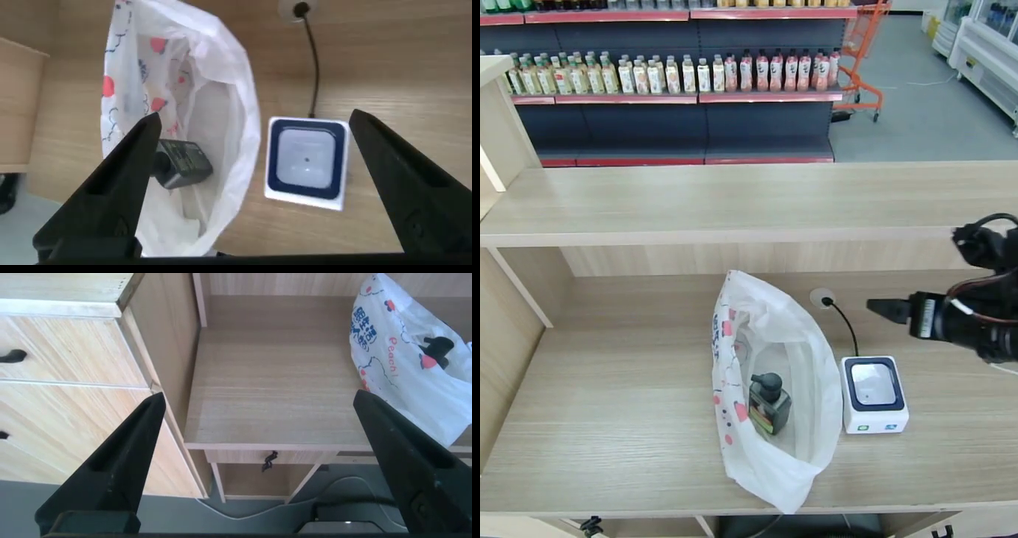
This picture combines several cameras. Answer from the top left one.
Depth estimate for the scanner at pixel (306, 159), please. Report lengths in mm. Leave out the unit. 277
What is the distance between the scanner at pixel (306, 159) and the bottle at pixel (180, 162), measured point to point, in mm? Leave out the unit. 167
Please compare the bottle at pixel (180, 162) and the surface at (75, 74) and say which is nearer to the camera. bottle at pixel (180, 162)
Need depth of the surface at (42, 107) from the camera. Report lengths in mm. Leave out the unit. 547
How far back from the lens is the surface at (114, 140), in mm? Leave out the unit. 305
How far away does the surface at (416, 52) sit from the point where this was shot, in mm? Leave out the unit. 303
